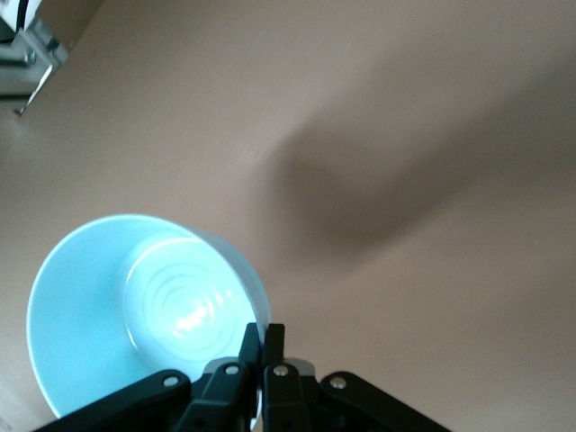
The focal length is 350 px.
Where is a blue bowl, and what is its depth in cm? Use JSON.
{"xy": [139, 296], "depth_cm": 20.0}
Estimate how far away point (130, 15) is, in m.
0.277
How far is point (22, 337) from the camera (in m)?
0.441
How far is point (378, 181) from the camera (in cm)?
26.7
